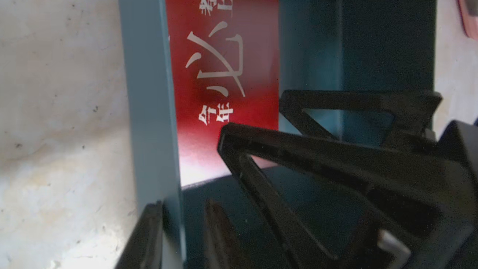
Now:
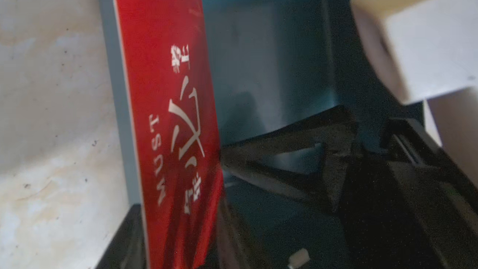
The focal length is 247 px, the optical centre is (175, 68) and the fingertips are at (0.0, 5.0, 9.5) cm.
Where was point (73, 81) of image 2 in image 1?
[79, 39]
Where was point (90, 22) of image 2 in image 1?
out of view
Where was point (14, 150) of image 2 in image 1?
[7, 105]
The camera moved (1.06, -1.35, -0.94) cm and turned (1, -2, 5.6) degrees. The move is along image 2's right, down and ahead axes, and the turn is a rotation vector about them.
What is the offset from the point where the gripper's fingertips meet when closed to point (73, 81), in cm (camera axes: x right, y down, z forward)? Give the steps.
In image 1: (79, 39)
Lens distortion: small
With the camera's turn undone = (79, 39) rotated by (-1, 2, -5.6) degrees = (87, 53)
Shift in y = 53 − 81 = -28 px
Pixels from centre = 53 − 68 = -15 px
Depth = (focal length × move down − pixels from centre × move ahead) ÷ shift = (247 × (-1.35) − (-15) × (-0.94)) ÷ (-28) = (-333.45 − 14.1) ÷ (-28) = -347.55 ÷ (-28) = 12.4 cm
Right of the camera = (x − centre x) × depth ÷ focal length = (73 − 175) × 12.4 ÷ 247 = -5.1 cm
Down from the camera = (y − centre y) × depth ÷ focal length = (81 − 68) × 12.4 ÷ 247 = 0.7 cm
Offset = (right, down, depth) − fingertips = (-5.1, 0.7, 12.4) − (0.0, 5.0, 9.5) = (-5.1, -4.3, 2.9) cm
Is that point where the fingertips would close? no
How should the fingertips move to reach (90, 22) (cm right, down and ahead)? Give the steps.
In image 1: out of view, so can't triangulate
Estimated depth ≈ 13.5 cm
Right of the camera ≈ -4.7 cm
Down from the camera ≈ -2.3 cm
Offset = (right, down, depth) − fingertips = (-4.7, -2.3, 13.5) − (0.0, 5.0, 9.5) = (-4.7, -7.3, 4.0) cm
Is that point where the fingertips would close? no
